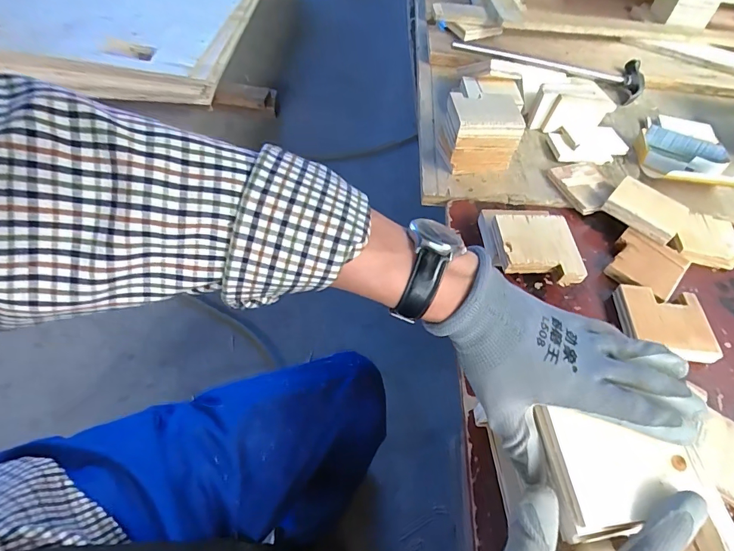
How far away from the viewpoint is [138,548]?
35.7cm

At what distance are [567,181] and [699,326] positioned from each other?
0.251 meters

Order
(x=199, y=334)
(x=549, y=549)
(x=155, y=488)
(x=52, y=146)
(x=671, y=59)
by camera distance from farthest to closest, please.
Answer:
(x=199, y=334) → (x=671, y=59) → (x=155, y=488) → (x=549, y=549) → (x=52, y=146)

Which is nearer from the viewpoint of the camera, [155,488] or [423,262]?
[423,262]

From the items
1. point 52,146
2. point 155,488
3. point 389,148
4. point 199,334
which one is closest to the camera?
point 52,146

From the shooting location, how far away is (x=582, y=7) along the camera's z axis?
873 mm

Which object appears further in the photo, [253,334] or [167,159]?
[253,334]

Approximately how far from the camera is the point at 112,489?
16.09 inches

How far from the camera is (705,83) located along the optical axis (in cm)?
72.9

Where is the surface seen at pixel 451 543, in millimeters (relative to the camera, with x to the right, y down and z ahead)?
(183, 574, 845)

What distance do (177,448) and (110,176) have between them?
338 millimetres

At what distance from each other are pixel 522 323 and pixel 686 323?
0.279 meters

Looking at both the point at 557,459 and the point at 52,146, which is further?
the point at 557,459

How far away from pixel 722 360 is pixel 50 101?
59.1 centimetres

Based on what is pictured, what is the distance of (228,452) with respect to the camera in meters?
0.459

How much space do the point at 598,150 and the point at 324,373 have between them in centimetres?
53.4

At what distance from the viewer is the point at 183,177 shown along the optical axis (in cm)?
22.1

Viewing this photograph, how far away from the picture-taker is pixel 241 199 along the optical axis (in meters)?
0.228

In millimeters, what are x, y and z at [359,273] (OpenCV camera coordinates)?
(-3, -1, 253)

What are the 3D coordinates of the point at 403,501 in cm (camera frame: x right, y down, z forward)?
(8.7, 50.9, 90.0)

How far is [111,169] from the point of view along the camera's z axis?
0.212 m

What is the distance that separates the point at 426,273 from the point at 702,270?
0.451 meters

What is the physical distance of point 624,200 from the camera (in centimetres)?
50.4
